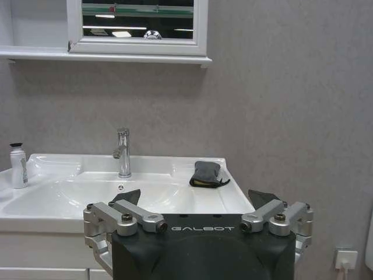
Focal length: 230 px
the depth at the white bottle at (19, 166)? 72.5 centimetres
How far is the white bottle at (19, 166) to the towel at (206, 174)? 61.7 centimetres
